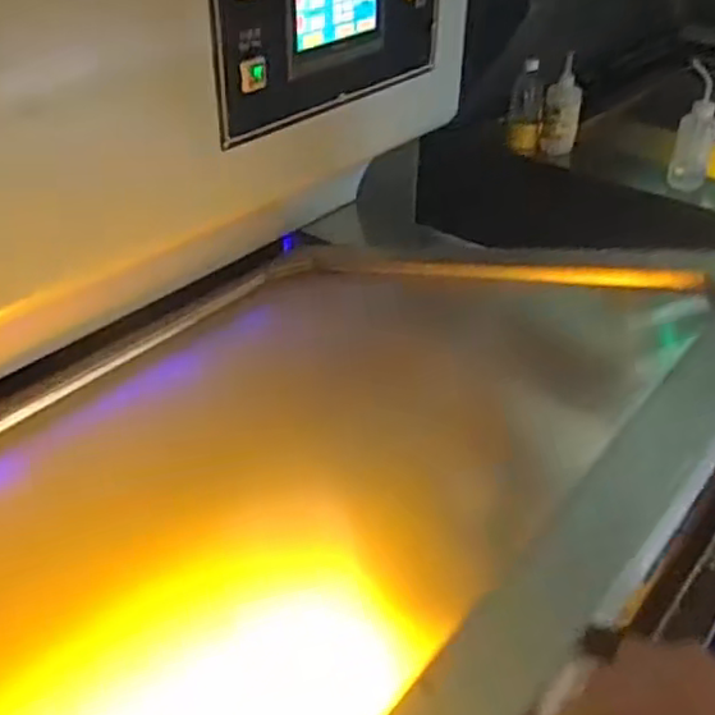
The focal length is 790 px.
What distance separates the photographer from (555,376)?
1.383 metres

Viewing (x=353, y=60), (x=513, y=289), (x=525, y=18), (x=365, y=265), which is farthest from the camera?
(x=525, y=18)

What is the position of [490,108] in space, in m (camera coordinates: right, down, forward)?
(0.338, -0.631, 2.017)

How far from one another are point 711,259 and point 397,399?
0.726 metres

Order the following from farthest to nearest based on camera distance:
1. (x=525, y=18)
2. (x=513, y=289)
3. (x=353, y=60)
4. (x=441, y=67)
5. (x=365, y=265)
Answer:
1. (x=525, y=18)
2. (x=365, y=265)
3. (x=513, y=289)
4. (x=441, y=67)
5. (x=353, y=60)

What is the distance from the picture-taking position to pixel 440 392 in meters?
1.582

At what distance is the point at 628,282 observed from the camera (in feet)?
3.997

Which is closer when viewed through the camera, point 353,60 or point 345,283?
point 353,60

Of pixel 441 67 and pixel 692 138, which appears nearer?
pixel 441 67

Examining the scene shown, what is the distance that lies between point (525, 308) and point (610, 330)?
7.13 inches

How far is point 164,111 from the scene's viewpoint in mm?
889

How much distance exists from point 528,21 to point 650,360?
0.929 meters

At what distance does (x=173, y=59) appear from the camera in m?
0.864

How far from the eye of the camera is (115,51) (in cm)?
81.4

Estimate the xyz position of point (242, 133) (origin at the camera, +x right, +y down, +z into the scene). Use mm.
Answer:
(-140, -271, 966)

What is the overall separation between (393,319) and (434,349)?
4.28 inches

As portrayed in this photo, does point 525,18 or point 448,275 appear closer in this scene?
point 448,275

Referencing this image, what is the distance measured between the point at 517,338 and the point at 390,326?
0.937ft

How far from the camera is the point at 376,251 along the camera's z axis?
1.574 m

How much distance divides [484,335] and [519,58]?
0.736 metres

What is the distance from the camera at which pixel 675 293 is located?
3.742 feet

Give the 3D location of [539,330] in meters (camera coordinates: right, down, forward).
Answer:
(0.321, -0.047, 1.399)

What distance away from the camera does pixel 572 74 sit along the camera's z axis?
5.733 feet
